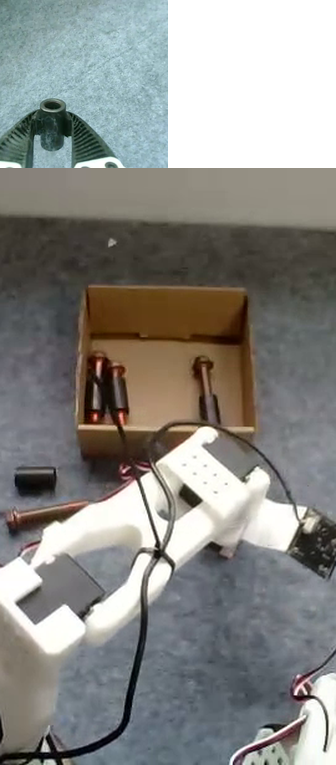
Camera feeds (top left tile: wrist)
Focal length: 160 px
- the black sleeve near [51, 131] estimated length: 0.040 m.
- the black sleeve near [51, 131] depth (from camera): 0.111 m.
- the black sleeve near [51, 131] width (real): 0.026 m.
